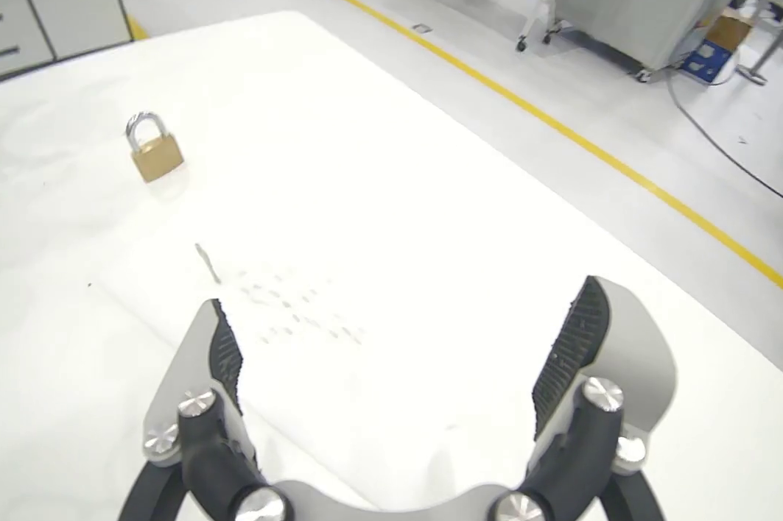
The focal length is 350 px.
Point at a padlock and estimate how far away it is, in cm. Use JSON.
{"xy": [155, 157], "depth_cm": 34.6}
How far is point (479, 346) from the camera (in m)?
0.285
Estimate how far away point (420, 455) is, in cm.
23.5
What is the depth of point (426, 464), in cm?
23.2
